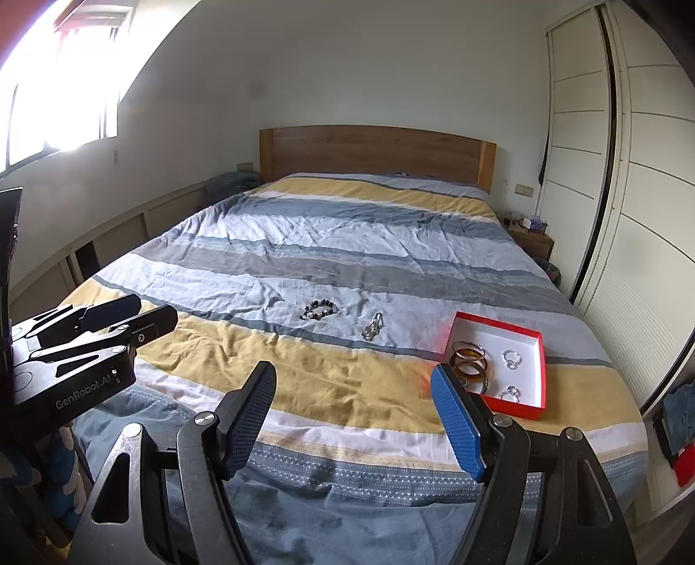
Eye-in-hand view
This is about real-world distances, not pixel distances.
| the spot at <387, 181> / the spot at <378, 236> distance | 0.827m |
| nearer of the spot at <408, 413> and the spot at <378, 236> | The spot at <408, 413> |
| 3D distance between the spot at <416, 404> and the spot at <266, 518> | 0.282m |
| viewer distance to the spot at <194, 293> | 0.634m |
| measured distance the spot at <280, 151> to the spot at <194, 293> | 1.732m |
